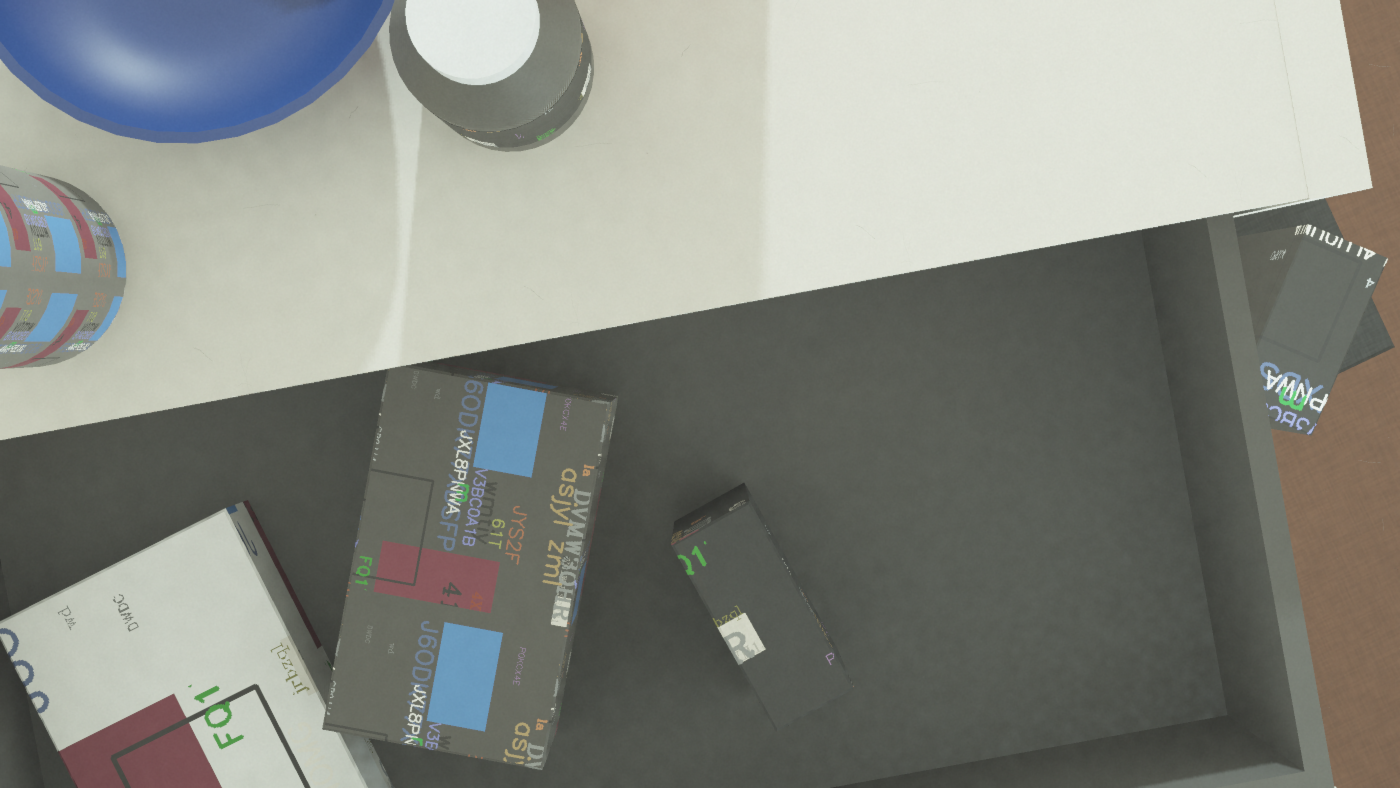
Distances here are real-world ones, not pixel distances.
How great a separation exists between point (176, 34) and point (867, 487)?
28.1cm

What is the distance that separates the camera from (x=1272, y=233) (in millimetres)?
1062

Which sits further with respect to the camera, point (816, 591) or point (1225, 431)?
point (816, 591)

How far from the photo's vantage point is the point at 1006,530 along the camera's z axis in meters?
0.742

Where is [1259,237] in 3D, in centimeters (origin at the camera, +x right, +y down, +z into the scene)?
(28.1, -7.9, 108.5)

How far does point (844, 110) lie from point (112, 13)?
0.669ft

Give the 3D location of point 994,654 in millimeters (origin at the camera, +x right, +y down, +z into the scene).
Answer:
(101, 90, 743)

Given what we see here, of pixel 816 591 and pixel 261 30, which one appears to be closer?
pixel 261 30

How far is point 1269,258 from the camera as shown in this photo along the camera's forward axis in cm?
104.7

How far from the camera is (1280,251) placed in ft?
3.384

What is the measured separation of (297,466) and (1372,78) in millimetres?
1372

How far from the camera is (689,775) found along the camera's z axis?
745mm

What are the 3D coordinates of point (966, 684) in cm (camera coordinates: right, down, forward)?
(9.2, 10.0, 74.3)

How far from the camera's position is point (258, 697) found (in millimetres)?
707

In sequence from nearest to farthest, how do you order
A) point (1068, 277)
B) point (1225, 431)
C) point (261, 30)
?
point (261, 30) < point (1225, 431) < point (1068, 277)

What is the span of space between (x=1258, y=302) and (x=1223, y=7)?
1.489 ft

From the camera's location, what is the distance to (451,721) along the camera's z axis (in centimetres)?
67.6

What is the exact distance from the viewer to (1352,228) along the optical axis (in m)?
1.874

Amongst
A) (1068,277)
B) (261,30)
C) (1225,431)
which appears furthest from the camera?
(1068,277)

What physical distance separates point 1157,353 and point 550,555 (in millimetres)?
223

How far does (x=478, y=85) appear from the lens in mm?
513

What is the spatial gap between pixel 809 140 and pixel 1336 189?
0.483ft
